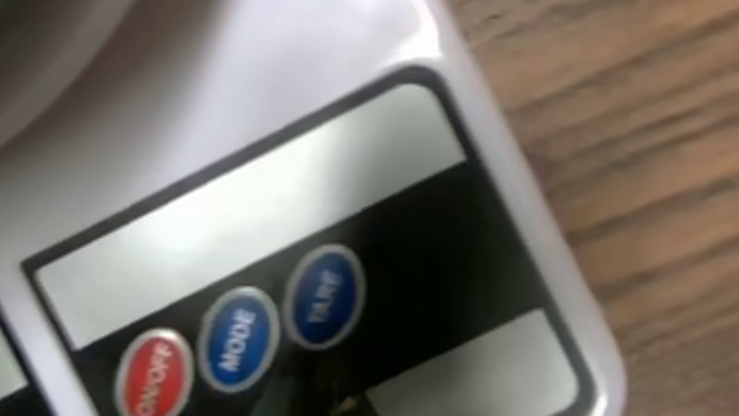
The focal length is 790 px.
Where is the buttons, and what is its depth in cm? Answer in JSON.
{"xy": [239, 337], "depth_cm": 11.4}
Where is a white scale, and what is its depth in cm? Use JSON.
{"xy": [393, 20], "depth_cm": 11.2}
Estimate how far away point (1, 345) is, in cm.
11.7
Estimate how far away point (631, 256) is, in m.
0.126
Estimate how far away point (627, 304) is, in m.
0.125
